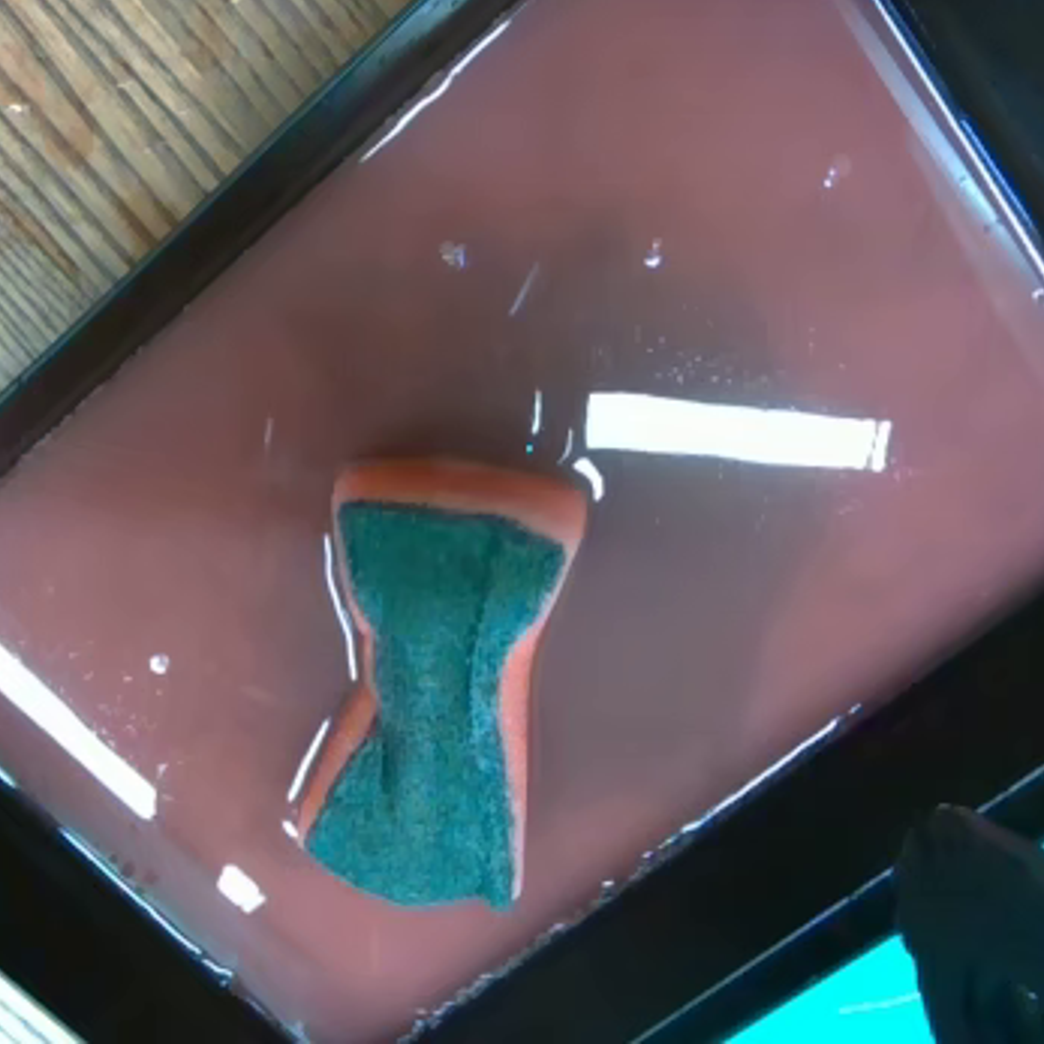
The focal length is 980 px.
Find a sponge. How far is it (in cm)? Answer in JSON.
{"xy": [446, 699], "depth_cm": 20.1}
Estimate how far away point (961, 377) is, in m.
0.212
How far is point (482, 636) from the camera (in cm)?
19.7
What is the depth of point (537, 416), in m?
0.214
